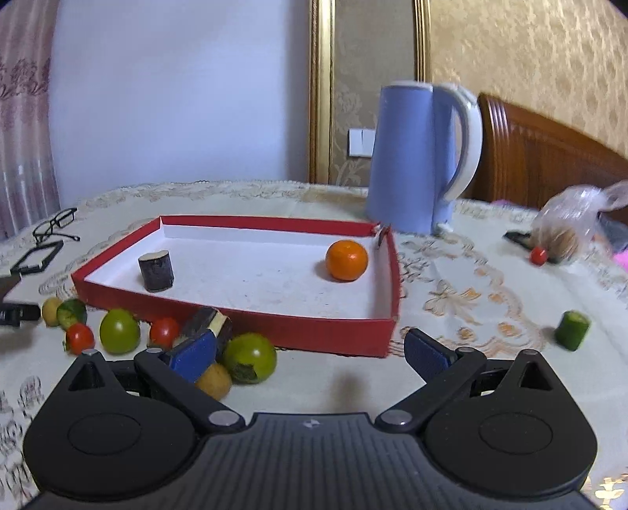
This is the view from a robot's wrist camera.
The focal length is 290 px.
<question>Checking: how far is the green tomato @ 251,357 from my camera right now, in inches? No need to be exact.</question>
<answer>~7 in.</answer>
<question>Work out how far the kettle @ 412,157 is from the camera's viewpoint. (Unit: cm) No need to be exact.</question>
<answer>~38 cm.</answer>
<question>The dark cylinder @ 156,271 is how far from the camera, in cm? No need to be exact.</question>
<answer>~26 cm.</answer>
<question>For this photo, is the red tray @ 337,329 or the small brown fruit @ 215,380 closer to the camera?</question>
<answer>The small brown fruit.</answer>
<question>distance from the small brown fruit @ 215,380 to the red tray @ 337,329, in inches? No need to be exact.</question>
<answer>~3 in.</answer>
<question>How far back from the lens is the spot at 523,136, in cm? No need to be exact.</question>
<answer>~83 cm.</answer>
